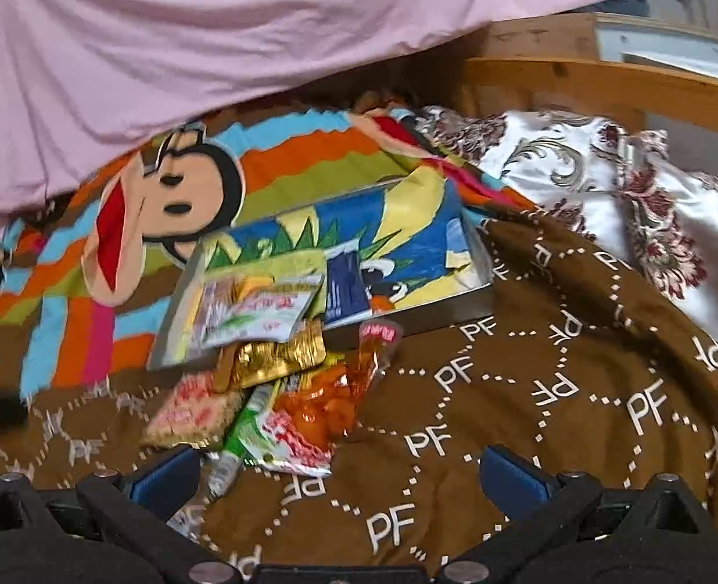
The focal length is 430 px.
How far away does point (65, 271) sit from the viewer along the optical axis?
1.859 ft

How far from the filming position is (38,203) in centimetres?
77.9

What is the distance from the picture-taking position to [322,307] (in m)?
0.41

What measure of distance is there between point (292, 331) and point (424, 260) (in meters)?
0.17

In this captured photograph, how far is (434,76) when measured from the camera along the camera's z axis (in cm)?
90.2

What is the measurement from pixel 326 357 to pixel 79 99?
894mm

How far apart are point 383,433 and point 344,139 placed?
1.733ft

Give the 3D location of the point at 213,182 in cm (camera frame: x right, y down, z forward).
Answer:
(-24.0, -18.8, 68.5)

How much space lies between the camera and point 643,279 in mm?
267

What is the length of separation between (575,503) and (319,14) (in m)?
0.84

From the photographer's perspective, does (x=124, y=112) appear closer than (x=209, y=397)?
No

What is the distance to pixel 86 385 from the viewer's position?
1.371ft

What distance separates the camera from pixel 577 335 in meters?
0.30

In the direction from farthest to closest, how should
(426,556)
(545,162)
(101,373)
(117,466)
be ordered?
(545,162), (101,373), (117,466), (426,556)

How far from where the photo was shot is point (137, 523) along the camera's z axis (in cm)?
6.1

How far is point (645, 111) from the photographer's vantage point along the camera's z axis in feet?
1.31

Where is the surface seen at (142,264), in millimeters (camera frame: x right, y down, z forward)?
(-327, -48, 601)

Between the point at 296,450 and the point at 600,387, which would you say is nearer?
the point at 600,387

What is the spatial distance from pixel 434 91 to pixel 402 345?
0.77m

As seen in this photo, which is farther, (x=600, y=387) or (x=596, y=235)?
(x=596, y=235)

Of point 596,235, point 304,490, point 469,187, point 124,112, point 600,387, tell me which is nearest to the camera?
point 600,387

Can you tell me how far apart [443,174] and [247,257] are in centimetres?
28.5

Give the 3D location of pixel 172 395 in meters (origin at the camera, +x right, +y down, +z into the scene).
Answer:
(-0.174, 0.094, 0.371)
